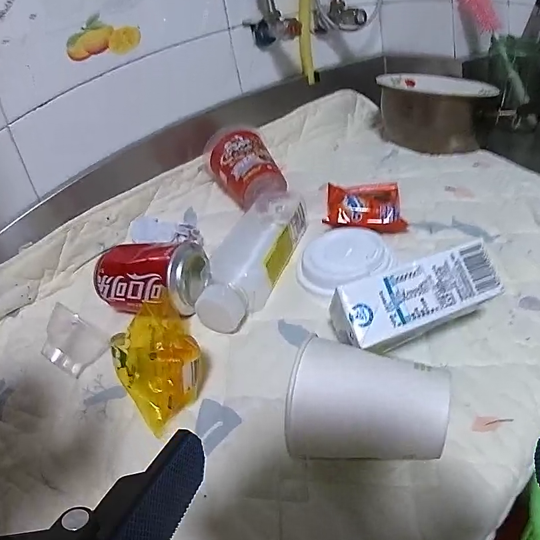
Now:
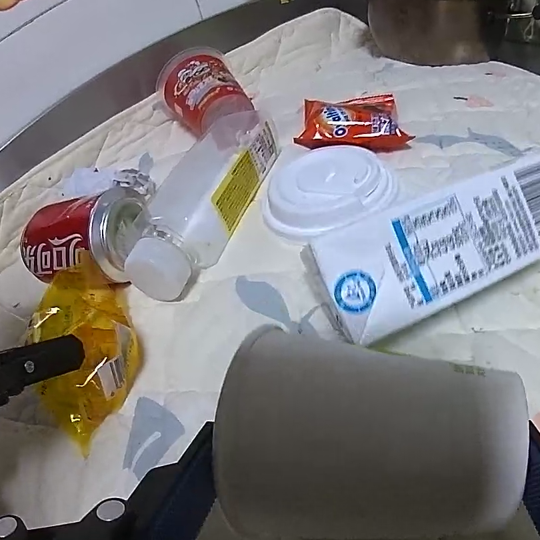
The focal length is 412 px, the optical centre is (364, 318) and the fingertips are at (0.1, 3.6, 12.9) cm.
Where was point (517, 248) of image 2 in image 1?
[461, 295]
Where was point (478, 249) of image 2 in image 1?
[435, 295]
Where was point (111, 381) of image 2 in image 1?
[190, 383]
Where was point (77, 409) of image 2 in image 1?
[161, 400]
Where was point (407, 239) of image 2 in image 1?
[391, 288]
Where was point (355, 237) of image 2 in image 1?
[361, 286]
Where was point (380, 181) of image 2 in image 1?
[384, 259]
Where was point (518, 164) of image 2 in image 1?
[465, 245]
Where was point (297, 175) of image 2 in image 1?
[324, 249]
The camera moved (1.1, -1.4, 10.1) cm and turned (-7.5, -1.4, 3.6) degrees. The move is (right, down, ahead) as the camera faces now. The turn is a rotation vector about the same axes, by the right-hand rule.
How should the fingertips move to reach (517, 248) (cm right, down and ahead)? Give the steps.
Match in image 1: (461, 295)
Lens distortion: too large to triangulate
Estimated depth ≈ 15.7 cm
Right of the camera ≈ 6.2 cm
Down from the camera ≈ -2.8 cm
From the fingertips = (right, down, depth) - fingertips = (6.2, -2.8, 15.7) - (0.1, 3.6, 12.9) = (6.1, -6.4, 2.8) cm
Between the fingers? no
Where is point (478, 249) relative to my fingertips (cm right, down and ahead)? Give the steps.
Match in image 1: (435, 295)
Lens distortion: too large to triangulate
Estimated depth ≈ 15.2 cm
Right of the camera ≈ 4.4 cm
Down from the camera ≈ -2.7 cm
From the fingertips = (right, down, depth) - fingertips = (4.4, -2.7, 15.2) - (0.1, 3.6, 12.9) = (4.3, -6.3, 2.3) cm
Between the fingers? no
